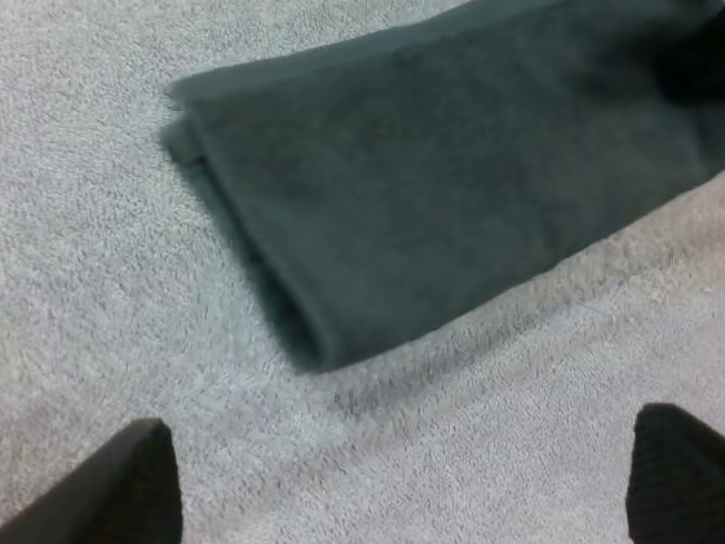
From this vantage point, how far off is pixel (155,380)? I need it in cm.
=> 29.4
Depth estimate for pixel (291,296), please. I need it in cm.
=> 32.5
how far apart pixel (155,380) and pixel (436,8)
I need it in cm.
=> 24.0
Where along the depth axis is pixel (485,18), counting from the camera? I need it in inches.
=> 16.1
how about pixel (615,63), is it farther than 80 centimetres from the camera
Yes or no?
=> No
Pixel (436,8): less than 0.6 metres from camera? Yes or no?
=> Yes
